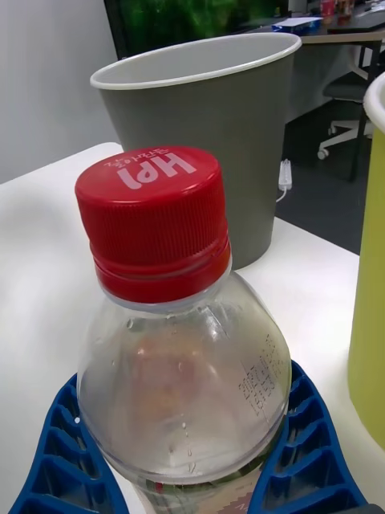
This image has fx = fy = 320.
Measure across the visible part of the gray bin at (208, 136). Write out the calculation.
Real size: about 17.5 cm
Edges: (114, 128), (280, 154)
Size in pixels = sqrt((280 - 114)^2 + (154 - 128)^2) = 168 px
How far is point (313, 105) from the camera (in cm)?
268.1
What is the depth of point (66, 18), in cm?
137.6
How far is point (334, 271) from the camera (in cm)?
37.4
